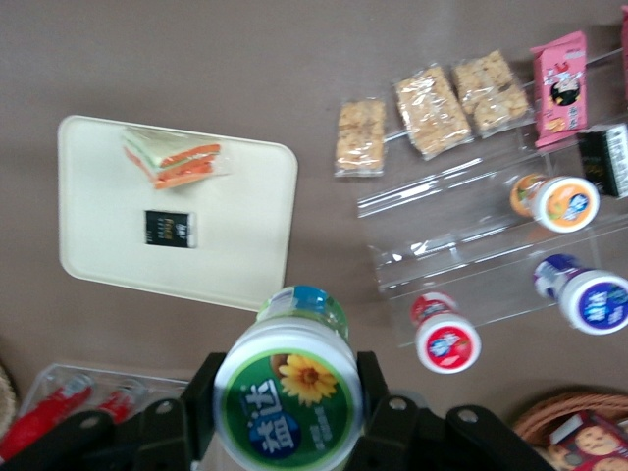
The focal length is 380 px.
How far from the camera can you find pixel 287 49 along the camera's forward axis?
1.736 feet

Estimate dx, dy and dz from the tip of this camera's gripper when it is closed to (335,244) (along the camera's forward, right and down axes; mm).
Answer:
(425, 35, -40)

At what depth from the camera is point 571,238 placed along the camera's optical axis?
53.5cm

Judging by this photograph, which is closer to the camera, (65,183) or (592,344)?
(592,344)

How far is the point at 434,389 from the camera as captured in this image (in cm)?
61.1

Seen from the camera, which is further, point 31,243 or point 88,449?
point 31,243

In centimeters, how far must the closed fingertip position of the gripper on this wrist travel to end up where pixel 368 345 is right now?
47.8

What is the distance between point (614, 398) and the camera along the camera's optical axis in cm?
53.7

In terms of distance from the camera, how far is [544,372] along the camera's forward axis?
0.58 metres

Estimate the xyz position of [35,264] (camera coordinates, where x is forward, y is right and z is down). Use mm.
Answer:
(646, -488, 49)

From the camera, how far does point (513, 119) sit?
1.515 ft

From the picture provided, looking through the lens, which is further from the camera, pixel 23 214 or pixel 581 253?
pixel 23 214

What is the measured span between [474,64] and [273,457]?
511 millimetres

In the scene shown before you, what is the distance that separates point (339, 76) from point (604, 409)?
61.8cm

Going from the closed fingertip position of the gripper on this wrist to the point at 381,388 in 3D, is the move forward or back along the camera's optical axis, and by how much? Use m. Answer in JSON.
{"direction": "back", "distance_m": 0.038}

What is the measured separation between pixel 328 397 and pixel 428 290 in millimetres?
478

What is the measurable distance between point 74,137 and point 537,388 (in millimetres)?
830

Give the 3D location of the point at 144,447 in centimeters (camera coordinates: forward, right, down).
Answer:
(8.5, -3.9, 4.8)

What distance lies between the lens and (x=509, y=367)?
0.59 m

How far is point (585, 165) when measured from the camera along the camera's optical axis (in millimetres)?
422

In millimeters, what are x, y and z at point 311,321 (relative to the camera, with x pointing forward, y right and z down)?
(144, -3, 32)

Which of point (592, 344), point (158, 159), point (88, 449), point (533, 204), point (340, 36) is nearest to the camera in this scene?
point (88, 449)

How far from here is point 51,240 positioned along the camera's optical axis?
2.077ft

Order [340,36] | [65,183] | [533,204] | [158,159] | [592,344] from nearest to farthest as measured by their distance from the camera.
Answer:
1. [533,204]
2. [158,159]
3. [340,36]
4. [592,344]
5. [65,183]

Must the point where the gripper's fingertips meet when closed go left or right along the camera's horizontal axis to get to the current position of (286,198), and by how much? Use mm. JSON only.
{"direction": "left", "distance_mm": 39}

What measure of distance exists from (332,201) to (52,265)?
0.49m

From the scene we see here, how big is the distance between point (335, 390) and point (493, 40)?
0.53m
